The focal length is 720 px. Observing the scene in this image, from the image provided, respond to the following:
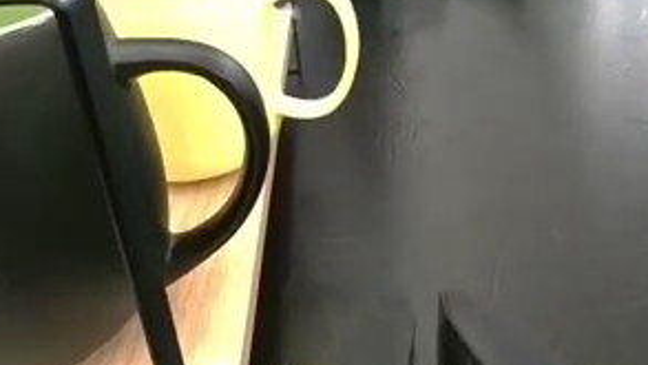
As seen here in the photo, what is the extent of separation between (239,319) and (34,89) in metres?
0.101

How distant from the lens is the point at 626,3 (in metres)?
0.591

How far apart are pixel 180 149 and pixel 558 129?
237 mm

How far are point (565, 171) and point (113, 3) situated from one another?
0.800ft

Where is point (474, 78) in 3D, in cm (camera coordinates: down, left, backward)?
(-7.1, -10.3, -48.6)

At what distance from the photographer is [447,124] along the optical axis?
43.4cm

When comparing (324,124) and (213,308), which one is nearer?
(213,308)

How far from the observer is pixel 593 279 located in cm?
30.1

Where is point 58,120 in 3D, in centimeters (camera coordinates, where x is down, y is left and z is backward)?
(-1.5, 6.3, -17.4)

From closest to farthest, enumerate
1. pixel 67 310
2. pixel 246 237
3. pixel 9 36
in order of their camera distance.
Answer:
1. pixel 9 36
2. pixel 67 310
3. pixel 246 237

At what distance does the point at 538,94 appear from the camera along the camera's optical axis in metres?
0.459

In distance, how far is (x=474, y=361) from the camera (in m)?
0.080

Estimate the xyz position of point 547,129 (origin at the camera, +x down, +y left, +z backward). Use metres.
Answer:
(-0.031, -0.133, -0.421)

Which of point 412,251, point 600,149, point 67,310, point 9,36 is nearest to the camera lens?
point 9,36

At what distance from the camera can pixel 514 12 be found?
590 millimetres

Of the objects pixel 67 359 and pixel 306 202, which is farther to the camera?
pixel 306 202

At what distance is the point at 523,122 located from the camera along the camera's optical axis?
1.407ft

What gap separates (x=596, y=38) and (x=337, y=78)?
20.0cm

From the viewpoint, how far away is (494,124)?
1.408ft

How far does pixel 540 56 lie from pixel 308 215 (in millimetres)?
245

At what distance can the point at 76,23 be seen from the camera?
0.318 feet

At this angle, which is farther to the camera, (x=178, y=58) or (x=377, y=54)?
(x=377, y=54)

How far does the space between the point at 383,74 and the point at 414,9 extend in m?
0.133
